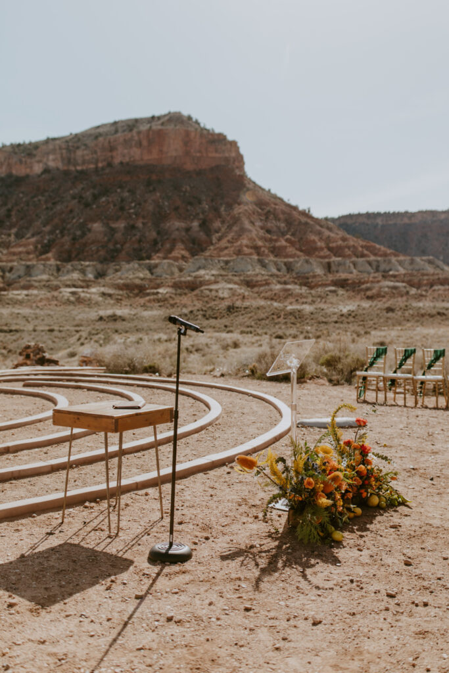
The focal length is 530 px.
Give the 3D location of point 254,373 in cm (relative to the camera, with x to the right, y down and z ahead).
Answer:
(85, 106, 1520)

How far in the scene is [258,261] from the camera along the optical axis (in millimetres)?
68812

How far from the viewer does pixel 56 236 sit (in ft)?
252

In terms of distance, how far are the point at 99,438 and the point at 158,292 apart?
52.8 m

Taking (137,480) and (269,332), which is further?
(269,332)

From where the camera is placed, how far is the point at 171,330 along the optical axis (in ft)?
124

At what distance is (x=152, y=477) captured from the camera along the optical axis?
5.49 meters

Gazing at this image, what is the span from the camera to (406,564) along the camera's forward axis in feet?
12.2

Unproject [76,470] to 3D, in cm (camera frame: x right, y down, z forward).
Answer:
(-169, 153, 608)

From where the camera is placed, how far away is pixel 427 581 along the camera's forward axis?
3484 mm

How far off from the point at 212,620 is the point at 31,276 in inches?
2679

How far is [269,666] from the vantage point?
2.64 meters

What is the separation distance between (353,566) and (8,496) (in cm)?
331

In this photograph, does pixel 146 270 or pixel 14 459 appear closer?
pixel 14 459

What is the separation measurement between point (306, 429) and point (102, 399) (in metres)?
4.66

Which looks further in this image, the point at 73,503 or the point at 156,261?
the point at 156,261

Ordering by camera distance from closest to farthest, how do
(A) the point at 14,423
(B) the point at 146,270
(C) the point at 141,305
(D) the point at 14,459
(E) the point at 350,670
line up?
(E) the point at 350,670
(D) the point at 14,459
(A) the point at 14,423
(C) the point at 141,305
(B) the point at 146,270

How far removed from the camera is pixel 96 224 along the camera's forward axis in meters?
77.4

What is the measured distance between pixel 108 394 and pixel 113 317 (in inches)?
1439

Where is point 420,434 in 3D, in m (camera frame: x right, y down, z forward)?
(2.87, 1.44, 7.80)

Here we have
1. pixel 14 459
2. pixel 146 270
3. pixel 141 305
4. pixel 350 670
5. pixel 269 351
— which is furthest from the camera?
pixel 146 270

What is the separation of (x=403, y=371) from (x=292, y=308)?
127ft

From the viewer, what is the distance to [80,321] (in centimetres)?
4578
